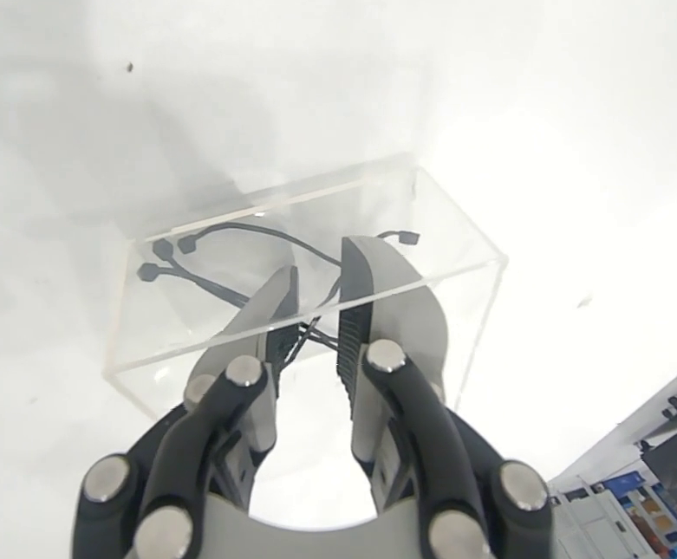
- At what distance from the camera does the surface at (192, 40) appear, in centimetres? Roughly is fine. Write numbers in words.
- Eight centimetres
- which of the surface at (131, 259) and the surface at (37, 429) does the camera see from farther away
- The surface at (37, 429)
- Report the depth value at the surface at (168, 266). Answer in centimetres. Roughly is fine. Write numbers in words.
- Eleven centimetres
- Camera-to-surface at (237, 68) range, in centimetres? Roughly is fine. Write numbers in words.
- Eight centimetres
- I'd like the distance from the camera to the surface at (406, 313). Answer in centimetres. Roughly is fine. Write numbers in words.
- Ten centimetres
